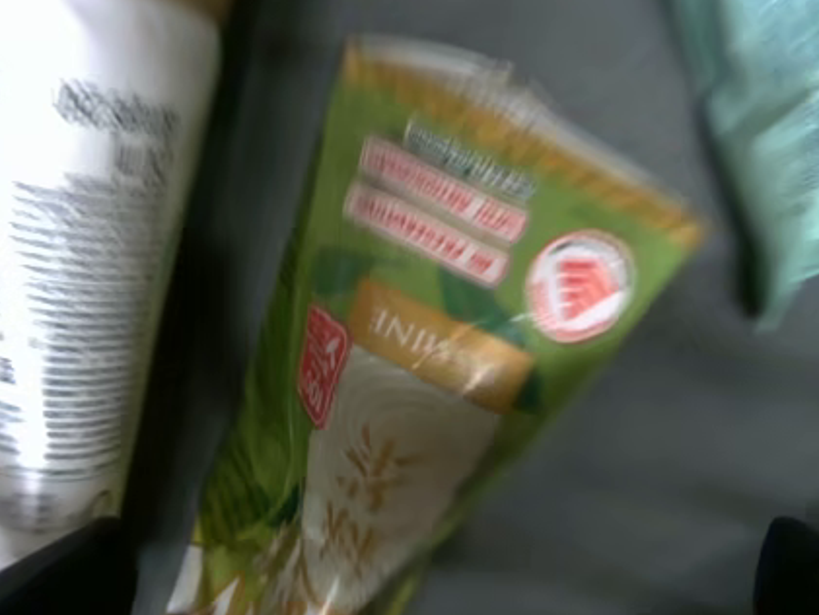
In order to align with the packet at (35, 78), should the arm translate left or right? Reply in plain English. Horizontally, the packet at (35, 78) is offset from the gripper to the left.
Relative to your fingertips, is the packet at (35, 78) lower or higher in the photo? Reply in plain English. In the photo, the packet at (35, 78) appears higher than the fingertips.
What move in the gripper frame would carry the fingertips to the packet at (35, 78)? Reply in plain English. Using the gripper's own axes, the move from the fingertips to the packet at (35, 78) is 5.1 cm to the left, 6.6 cm up and 1.7 cm forward.
